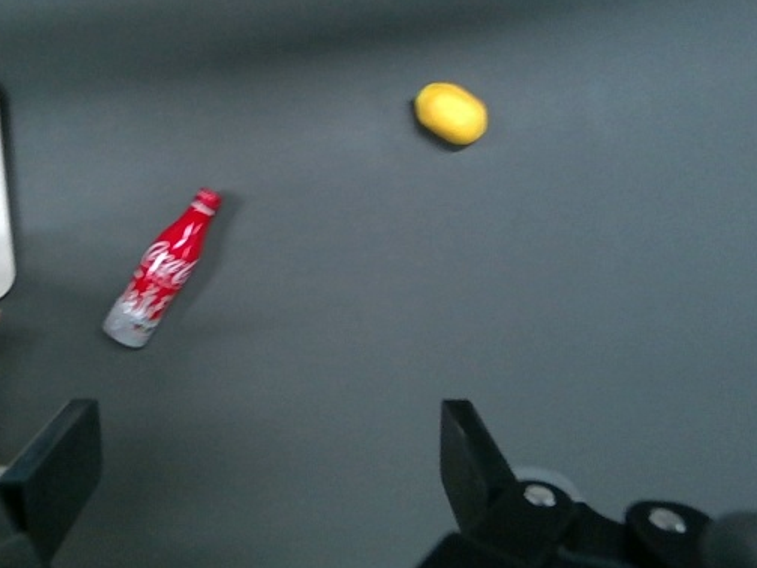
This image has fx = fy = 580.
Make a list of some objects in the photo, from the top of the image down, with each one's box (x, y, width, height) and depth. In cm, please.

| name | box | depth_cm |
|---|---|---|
| yellow lemon | [414, 83, 74, 62] | 63.3 |
| red coca-cola bottle | [102, 188, 119, 160] | 63.5 |

